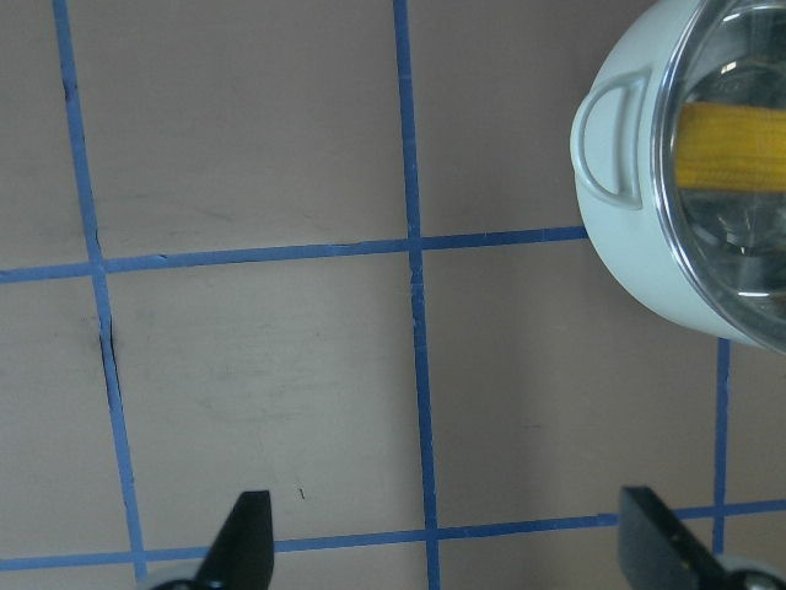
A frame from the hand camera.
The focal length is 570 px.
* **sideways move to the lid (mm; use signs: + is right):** 176
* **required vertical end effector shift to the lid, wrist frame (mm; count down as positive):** -140
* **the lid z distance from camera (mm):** 331
